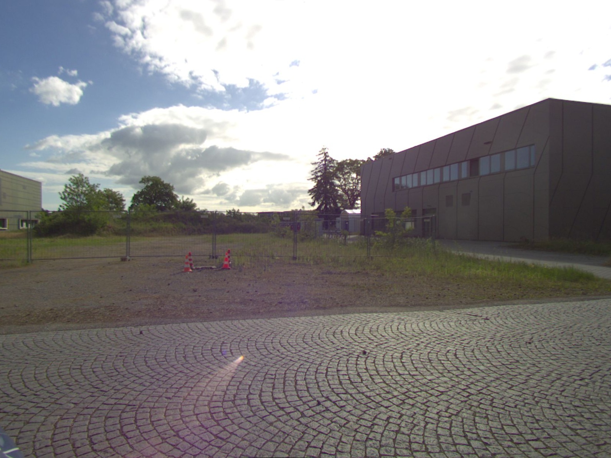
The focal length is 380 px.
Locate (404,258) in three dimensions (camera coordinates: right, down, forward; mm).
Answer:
(4490, 1296, 17778)

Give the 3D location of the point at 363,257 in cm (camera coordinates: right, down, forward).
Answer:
(254, 121, 1709)

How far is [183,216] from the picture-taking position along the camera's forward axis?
227 ft

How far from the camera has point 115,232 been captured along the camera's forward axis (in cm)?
5098

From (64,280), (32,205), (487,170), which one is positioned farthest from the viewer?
(32,205)

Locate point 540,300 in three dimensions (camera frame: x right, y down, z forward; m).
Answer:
(4.82, 1.43, 8.17)

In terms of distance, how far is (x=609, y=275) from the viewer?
12390mm

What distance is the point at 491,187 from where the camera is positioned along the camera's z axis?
32.4m

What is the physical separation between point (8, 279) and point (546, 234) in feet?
101

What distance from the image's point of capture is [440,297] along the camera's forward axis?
8505 mm

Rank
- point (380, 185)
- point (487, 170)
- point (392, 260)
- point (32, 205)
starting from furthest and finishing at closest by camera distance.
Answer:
1. point (32, 205)
2. point (380, 185)
3. point (487, 170)
4. point (392, 260)

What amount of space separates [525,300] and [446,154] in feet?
105

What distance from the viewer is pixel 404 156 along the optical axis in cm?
4481

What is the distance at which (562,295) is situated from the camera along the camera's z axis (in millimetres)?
8851

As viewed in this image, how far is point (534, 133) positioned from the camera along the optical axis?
1125 inches

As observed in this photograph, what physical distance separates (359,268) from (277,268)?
2.98 metres

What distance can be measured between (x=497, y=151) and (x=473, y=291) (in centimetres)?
2630

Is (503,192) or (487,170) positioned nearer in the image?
(503,192)

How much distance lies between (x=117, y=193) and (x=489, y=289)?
77.6 meters

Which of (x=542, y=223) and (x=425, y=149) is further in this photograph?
(x=425, y=149)

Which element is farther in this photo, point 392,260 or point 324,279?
point 392,260

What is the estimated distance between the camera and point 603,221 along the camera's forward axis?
95.1ft

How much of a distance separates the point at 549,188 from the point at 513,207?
3030 mm
